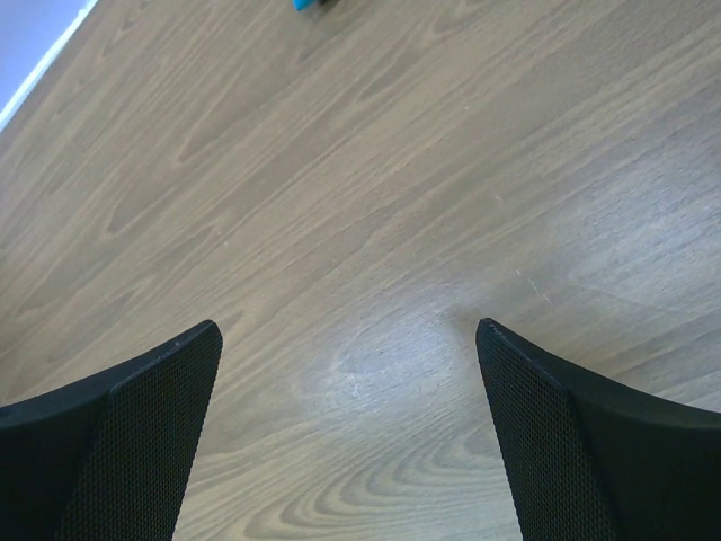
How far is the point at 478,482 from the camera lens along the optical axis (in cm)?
22.2

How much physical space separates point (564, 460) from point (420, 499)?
17.4 cm

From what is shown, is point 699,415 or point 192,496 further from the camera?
point 192,496

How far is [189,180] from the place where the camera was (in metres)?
0.35

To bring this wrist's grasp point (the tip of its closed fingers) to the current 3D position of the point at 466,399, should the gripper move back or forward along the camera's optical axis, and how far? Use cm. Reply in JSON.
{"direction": "forward", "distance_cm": 7.9}

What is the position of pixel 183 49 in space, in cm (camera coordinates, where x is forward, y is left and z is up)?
(37.1, 15.3, 19.0)

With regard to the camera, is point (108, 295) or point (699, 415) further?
point (108, 295)

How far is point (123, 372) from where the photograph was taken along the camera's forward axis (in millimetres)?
99

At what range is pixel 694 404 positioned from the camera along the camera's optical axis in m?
0.18

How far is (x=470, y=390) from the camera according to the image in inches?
8.96

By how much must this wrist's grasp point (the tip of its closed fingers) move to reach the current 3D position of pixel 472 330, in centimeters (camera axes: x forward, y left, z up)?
(8.1, -6.3, -1.0)

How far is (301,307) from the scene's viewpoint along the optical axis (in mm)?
286

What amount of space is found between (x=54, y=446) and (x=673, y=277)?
0.22 m

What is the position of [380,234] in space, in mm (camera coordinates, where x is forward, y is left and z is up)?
(262, -10, 22)

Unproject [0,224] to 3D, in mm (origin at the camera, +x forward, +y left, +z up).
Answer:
(520, 432, 57)

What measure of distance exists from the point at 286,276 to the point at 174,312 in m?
0.12

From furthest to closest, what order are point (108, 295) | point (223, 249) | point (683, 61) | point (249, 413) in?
1. point (108, 295)
2. point (223, 249)
3. point (249, 413)
4. point (683, 61)

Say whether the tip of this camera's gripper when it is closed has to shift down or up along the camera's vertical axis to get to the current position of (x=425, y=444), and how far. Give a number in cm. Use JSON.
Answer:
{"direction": "down", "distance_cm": 7.3}

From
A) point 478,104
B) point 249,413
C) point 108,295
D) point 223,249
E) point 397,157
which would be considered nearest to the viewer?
point 478,104

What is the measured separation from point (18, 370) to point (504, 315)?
51.4 cm

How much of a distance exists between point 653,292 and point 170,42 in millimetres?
408

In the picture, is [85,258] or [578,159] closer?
[578,159]

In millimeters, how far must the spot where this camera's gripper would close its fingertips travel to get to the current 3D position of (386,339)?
108

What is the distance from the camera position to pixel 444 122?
0.25 metres

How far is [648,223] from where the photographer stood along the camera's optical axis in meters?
0.19

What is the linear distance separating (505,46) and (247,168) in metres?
0.19

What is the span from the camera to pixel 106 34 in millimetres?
435
